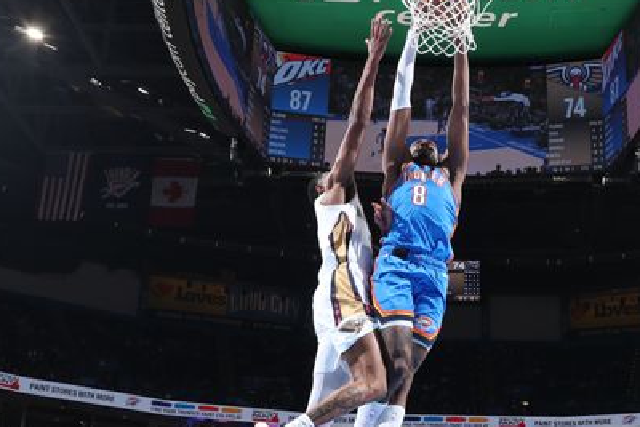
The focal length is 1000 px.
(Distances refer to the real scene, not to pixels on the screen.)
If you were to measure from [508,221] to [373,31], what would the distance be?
2886 cm

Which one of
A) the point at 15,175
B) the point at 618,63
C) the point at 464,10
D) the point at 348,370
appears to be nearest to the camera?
the point at 348,370

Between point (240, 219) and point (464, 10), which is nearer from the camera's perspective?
point (464, 10)

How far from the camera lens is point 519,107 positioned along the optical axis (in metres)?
11.8

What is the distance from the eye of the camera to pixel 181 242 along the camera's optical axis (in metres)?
37.2

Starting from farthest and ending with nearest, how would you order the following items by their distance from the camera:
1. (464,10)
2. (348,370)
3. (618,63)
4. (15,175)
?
(15,175)
(618,63)
(464,10)
(348,370)

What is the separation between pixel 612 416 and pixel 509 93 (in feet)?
83.5

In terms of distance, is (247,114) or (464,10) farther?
(247,114)

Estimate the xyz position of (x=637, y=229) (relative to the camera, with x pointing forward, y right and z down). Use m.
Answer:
(35.15, 11.44, 0.56)

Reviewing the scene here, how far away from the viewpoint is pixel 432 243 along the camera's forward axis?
18.7 feet

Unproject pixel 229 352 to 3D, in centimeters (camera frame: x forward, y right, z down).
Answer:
(3933, -346, 540)

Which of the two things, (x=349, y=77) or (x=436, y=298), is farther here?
(x=349, y=77)

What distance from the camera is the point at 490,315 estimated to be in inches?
1589

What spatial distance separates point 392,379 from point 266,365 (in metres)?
34.2

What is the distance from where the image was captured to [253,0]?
11505 millimetres

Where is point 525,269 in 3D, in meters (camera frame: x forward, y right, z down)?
(39.55, 8.24, 2.24)

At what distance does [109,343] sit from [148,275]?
3.10 metres

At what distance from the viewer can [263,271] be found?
40.3 metres

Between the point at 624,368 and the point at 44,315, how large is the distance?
21795mm

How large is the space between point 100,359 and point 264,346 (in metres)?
6.44

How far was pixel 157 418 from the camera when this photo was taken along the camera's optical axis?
1467 inches

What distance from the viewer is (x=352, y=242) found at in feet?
19.5

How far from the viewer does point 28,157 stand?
3233 cm
